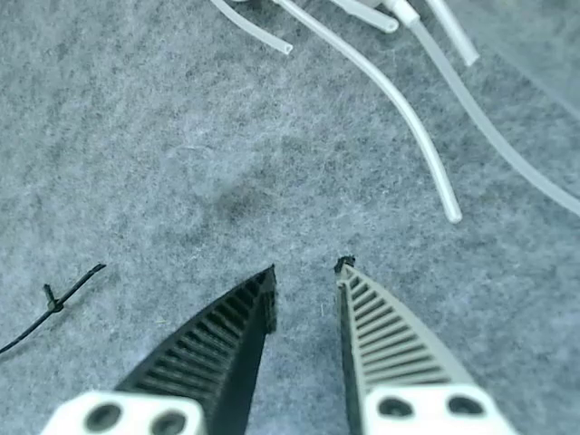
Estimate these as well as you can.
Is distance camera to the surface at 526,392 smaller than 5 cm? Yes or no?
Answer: No.
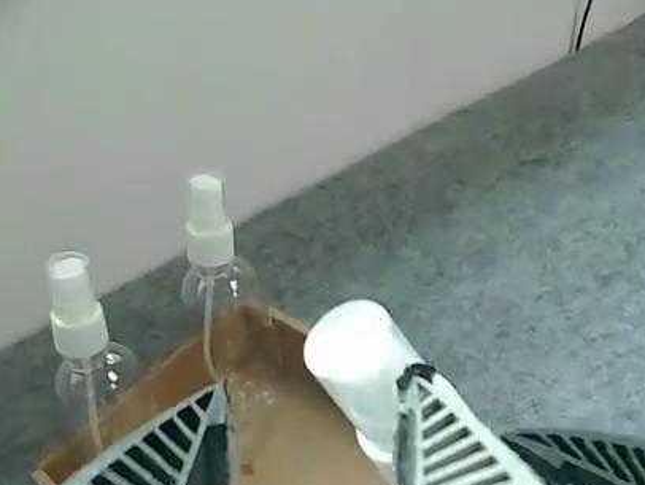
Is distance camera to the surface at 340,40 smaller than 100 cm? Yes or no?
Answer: Yes.
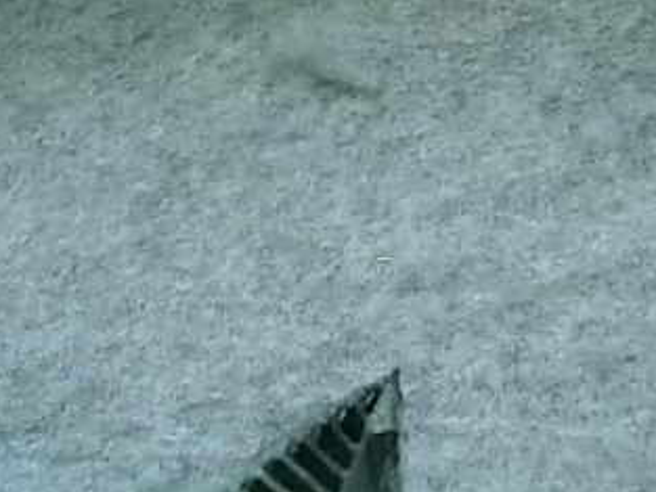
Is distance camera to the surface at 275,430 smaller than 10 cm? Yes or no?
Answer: No.
